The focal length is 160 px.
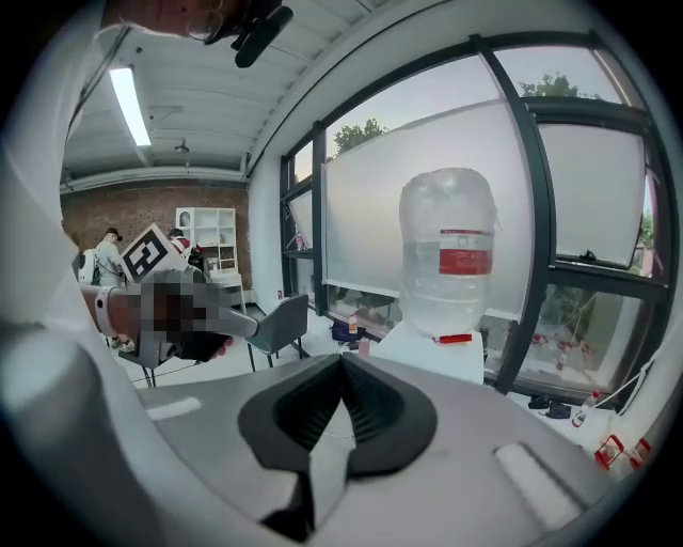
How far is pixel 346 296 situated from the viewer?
1554mm

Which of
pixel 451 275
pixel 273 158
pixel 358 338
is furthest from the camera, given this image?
pixel 273 158

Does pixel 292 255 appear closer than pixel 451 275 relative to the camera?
No

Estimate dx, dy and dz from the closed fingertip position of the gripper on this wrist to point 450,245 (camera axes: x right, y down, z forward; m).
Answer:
(0.241, -0.115, 0.194)

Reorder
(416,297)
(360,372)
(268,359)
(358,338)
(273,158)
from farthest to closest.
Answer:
1. (273,158)
2. (358,338)
3. (268,359)
4. (416,297)
5. (360,372)

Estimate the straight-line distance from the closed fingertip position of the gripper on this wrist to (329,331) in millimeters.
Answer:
1374

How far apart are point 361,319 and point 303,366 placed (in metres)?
1.43

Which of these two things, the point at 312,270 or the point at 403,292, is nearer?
the point at 403,292

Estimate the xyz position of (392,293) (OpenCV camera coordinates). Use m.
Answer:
(0.378, 0.140, 1.148)

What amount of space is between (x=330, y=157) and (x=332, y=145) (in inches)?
5.23

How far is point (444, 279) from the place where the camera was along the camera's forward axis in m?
0.32

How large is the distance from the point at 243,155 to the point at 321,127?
1.73 metres

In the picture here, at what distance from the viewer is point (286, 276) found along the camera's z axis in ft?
7.81

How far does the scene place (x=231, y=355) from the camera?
1.49m

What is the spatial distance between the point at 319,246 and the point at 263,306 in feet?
5.57

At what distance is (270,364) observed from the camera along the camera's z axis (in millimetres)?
1064

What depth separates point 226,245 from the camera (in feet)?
8.00

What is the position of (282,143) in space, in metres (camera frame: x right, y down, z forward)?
(-0.813, -1.813, 1.800)

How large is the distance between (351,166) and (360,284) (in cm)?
105.7

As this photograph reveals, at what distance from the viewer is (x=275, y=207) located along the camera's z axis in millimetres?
2186

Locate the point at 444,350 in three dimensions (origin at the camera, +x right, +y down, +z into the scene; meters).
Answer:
(0.273, 0.202, 0.358)

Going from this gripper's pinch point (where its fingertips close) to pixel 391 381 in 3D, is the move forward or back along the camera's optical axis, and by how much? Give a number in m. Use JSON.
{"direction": "back", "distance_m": 0.042}

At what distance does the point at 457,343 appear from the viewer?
0.36m

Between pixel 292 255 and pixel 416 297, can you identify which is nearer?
pixel 416 297

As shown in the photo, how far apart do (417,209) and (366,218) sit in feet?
3.05

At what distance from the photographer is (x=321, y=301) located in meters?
1.74

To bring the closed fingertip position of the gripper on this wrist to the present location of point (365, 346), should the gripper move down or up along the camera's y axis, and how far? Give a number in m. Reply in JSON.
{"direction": "down", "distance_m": 0.426}
